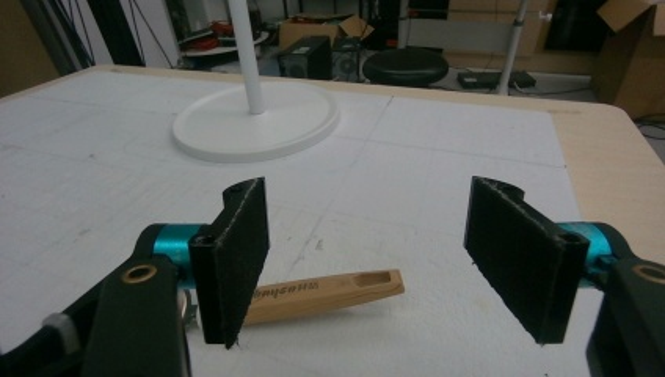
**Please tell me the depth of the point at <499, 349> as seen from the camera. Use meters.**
0.186 m

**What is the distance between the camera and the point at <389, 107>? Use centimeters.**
44.8 cm

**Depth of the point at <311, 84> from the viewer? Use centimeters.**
53.6 cm

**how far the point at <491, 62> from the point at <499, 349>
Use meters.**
2.317 m

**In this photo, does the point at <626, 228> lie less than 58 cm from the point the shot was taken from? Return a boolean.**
true

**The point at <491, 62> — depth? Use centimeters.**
212.8 cm

